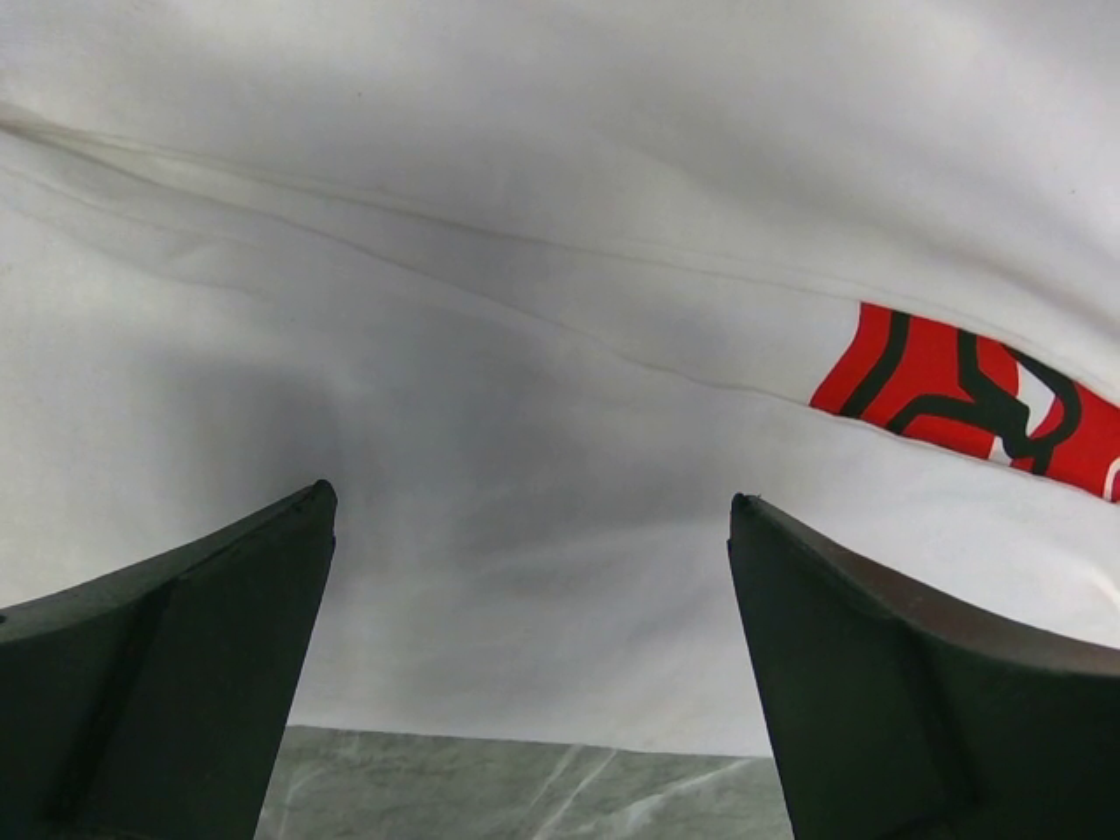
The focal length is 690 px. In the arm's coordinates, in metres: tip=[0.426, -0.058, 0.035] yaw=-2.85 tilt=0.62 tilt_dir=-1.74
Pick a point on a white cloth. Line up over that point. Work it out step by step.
White cloth: at (515, 270)
Spot straight below the gripper: (508, 468)
Error right in the image ≈ 0.002 m
Error up in the image ≈ 0.048 m
Image right, in the arm's axes = (cos(yaw), sin(yaw)) = (cos(-2.85), sin(-2.85)) = (-0.958, -0.287)
Image up, in the arm's axes = (-sin(yaw), cos(yaw)) = (0.287, -0.958)
Move = error right × image right + error up × image up = 0.002 × (-0.958, -0.287) + 0.048 × (0.287, -0.958) = (0.012, -0.047) m
Goal = tip + move = (0.426, -0.058) + (0.012, -0.047) = (0.438, -0.105) m
Distance to move = √(0.012² + (-0.047)²) = 0.049 m
Lined up before moving (within 0.02 m)? 0.049 ≥ 0.02, so no
